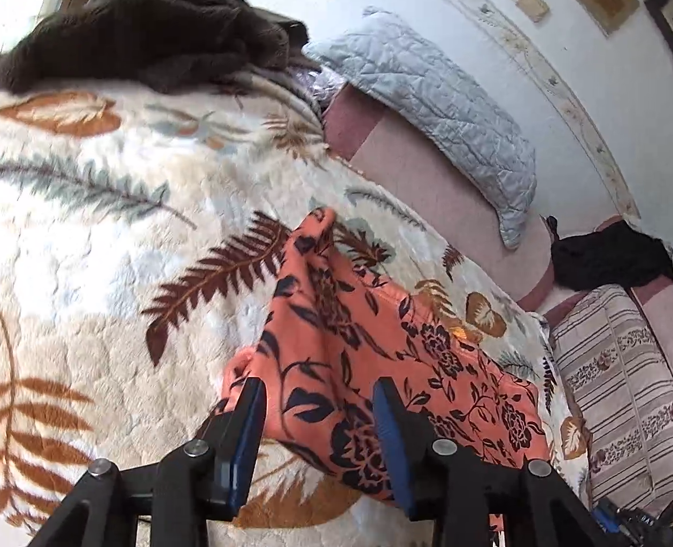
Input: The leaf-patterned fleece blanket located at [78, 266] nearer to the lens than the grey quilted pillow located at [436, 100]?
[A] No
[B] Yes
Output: B
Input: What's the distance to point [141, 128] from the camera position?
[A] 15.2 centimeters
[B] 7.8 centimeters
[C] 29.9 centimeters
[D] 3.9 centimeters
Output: C
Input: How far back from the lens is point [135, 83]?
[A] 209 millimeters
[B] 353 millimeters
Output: B
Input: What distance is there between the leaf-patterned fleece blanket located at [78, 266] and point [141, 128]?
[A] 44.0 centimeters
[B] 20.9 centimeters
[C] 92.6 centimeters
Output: B
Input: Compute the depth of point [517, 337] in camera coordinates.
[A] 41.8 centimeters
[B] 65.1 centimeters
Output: B
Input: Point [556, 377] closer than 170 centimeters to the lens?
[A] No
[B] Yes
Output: B
